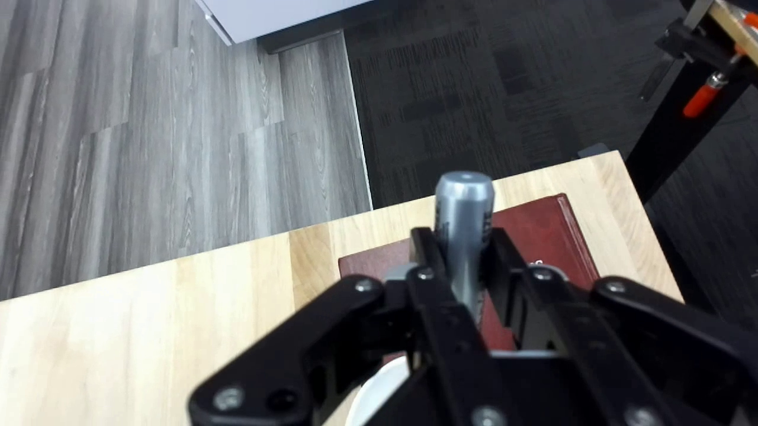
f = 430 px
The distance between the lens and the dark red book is 34.4cm.
